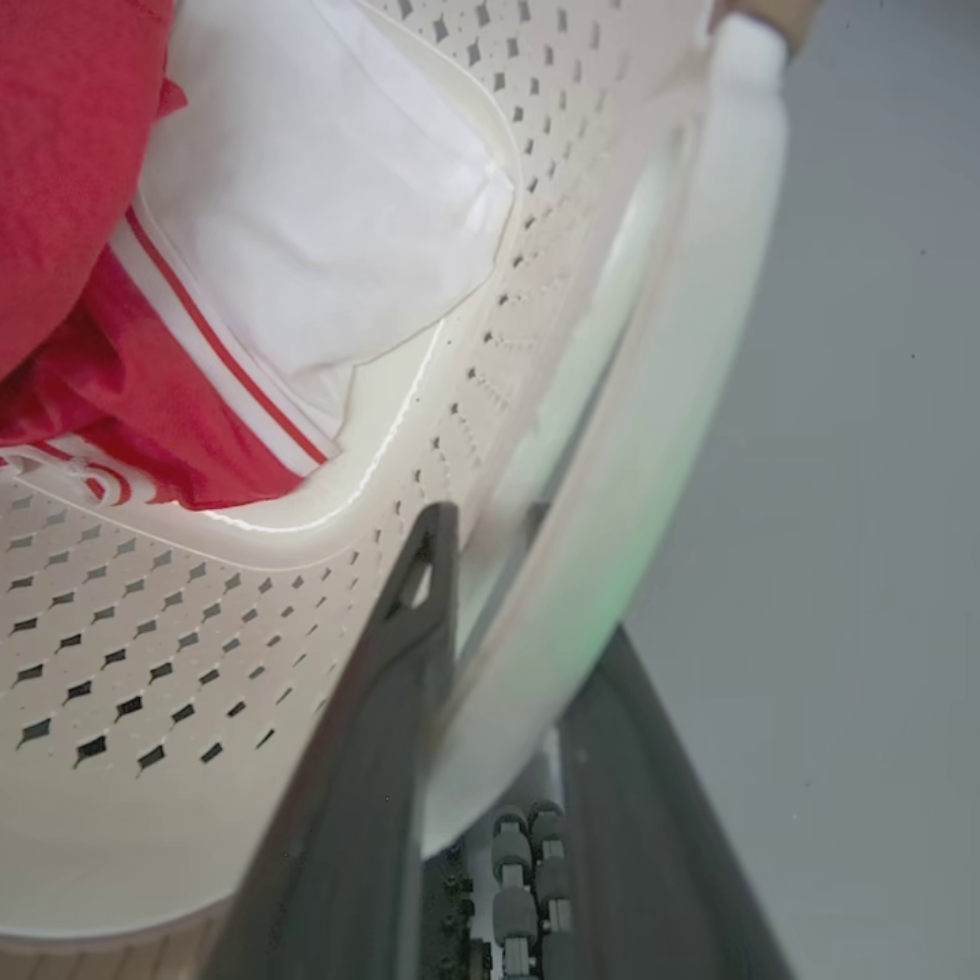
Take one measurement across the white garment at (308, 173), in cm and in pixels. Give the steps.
Physical size ≈ 12.3 cm
Opposite edges: (163, 314), (417, 68)
Apparent size = √((417 − 163)² + (314 − 68)²) = 354 px
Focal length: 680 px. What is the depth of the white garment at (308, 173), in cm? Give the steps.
Depth = focal length × physical size ÷ apparent size = 680 × 12.3 ÷ 354 = 23.6 cm
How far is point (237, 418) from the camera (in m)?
0.241
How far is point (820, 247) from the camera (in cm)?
38.3
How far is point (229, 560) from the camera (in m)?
0.244
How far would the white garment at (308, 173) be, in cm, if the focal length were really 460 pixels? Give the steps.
Depth = focal length × physical size ÷ apparent size = 460 × 12.3 ÷ 354 = 16.0 cm
